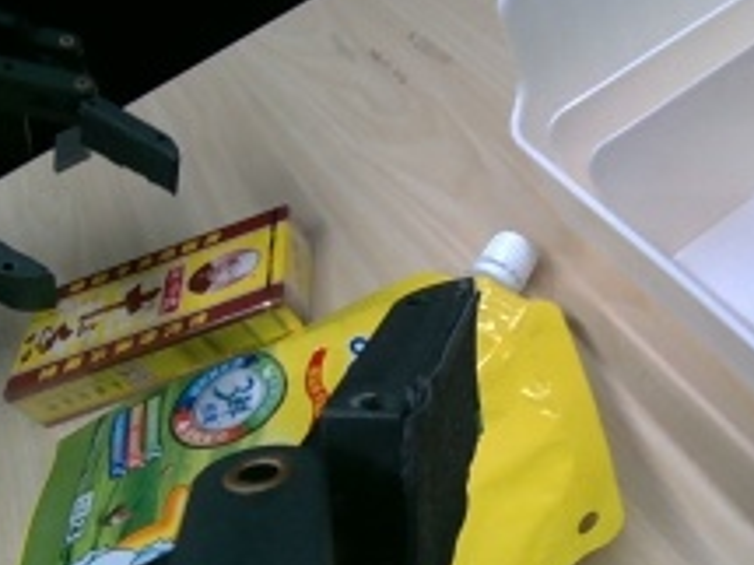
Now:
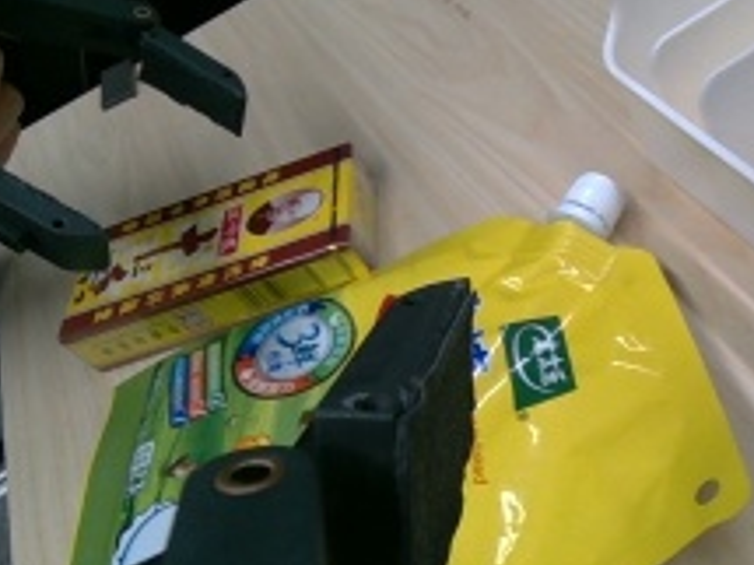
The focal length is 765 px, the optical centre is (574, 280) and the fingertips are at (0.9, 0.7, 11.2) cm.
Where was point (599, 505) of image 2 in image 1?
[499, 536]
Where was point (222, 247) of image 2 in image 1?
[164, 305]
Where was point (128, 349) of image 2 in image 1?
[71, 404]
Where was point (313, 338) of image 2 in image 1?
[247, 390]
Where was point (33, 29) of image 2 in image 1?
out of view
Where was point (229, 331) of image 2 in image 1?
[168, 385]
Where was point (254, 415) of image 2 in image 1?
[187, 464]
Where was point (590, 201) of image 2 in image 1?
[504, 258]
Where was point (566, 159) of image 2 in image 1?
[487, 218]
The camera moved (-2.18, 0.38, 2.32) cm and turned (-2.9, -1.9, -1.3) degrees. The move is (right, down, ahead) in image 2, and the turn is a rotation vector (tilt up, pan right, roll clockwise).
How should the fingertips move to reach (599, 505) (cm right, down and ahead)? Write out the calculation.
In image 1: (499, 536)
Lens distortion: small
Corrected for the turn = (499, 536) rotated by (2.9, 1.9, 1.3) degrees = (520, 492)
Shift in x = 520 - 599 = -79 px
Pixels from centre = 520 - 574 = -54 px
Depth = (focal length * move right - pixels from centre * move ahead) / shift = (765 * (-2.18) - (-54) * 2.32) / (-79) = (-1667.7 - (-125.28)) / (-79) = -1542.42 / (-79) = 19.5 cm
Right of the camera = (x - centre x) * depth / focal length = (599 - 574) * 19.5 / 765 = 0.6 cm
Down from the camera = (y - centre y) * depth / focal length = (505 - 280) * 19.5 / 765 = 5.7 cm
Offset = (right, down, depth) - fingertips = (0.6, 5.7, 19.5) - (0.9, 0.7, 11.2) = (-0.3, 5.0, 8.3) cm
Between the fingers? no
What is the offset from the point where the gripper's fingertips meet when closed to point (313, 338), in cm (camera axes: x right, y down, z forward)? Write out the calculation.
In image 1: (247, 390)
Lens distortion: small
Corrected for the turn = (247, 390) rotated by (2.9, 1.9, 1.3) degrees = (276, 343)
Shift in x = 276 - 313 = -37 px
Pixels from centre = 276 - 574 = -298 px
Depth = (focal length * move right - pixels from centre * move ahead) / shift = (765 * (-2.18) - (-298) * 2.32) / (-37) = (-1667.7 - (-691.36)) / (-37) = -976.34 / (-37) = 26.4 cm
Right of the camera = (x - centre x) * depth / focal length = (313 - 574) * 26.4 / 765 = -9.0 cm
Down from the camera = (y - centre y) * depth / focal length = (338 - 280) * 26.4 / 765 = 2.0 cm
Offset = (right, down, depth) - fingertips = (-9.0, 2.0, 26.4) - (0.9, 0.7, 11.2) = (-9.9, 1.3, 15.2) cm
Between the fingers? no
